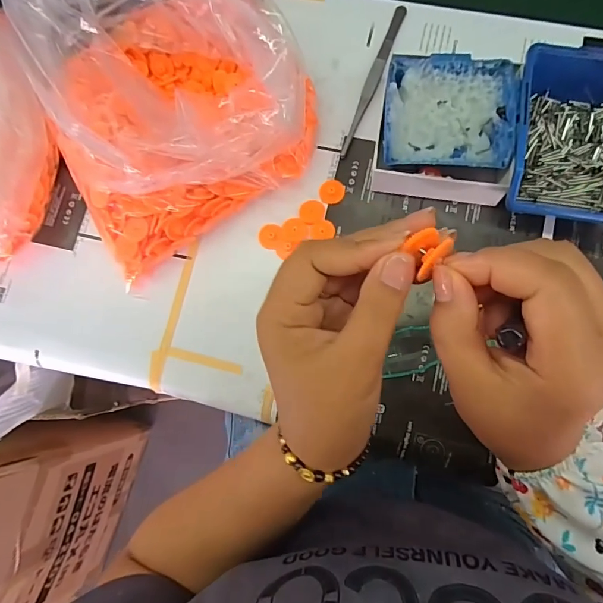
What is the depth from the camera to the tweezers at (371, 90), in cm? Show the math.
Edge pixels: (403, 5), (341, 159)
Physical size across the view ~ 14.9 cm
Size in the image = sqrt((403 - 341)**2 + (159 - 5)**2) = 166 px
Focal length ~ 410 px
Distance = focal length * physical size / size in the image = 410 * 14.9 / 166 = 36.8 cm
